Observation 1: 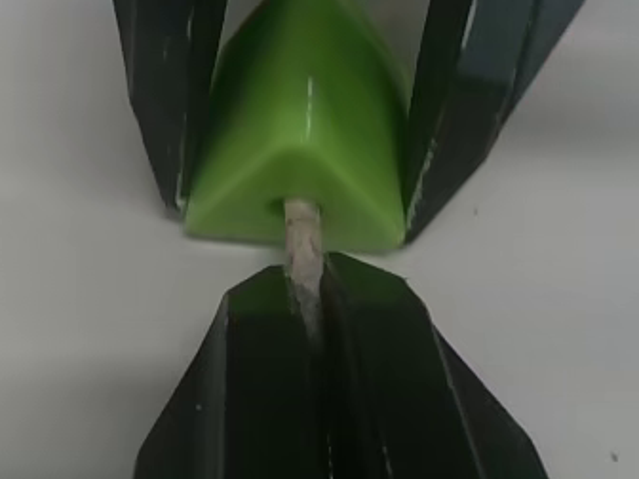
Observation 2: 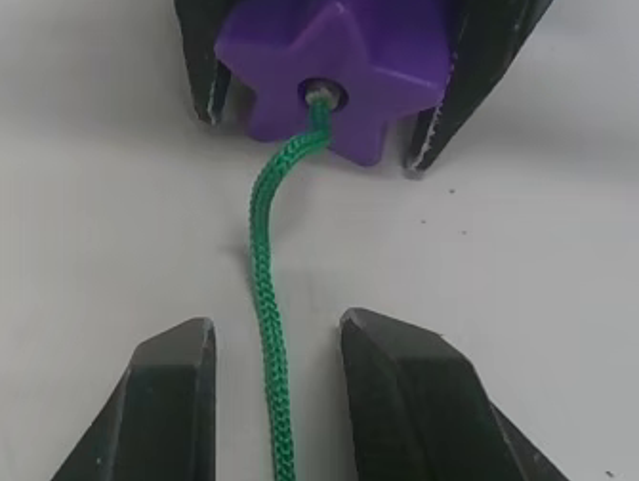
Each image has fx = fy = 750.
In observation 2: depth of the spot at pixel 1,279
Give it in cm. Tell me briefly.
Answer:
Close to 10 cm.
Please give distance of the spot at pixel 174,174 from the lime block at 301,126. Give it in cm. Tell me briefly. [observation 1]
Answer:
Around 2 cm, point to point.
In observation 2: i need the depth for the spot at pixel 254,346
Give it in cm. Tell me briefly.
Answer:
About 10 cm.
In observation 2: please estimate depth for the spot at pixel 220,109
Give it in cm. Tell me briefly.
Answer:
The depth is 12 cm.
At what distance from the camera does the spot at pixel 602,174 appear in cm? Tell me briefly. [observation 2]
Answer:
Looks like 13 cm.
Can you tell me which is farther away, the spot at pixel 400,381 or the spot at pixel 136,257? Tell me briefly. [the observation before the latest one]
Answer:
The spot at pixel 136,257 is more distant.
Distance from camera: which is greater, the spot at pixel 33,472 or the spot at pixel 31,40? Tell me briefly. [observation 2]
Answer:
The more distant is the spot at pixel 31,40.
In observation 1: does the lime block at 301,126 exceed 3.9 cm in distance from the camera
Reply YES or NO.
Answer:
YES
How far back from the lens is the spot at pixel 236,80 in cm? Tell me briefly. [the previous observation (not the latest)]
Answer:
I'd say 10 cm.
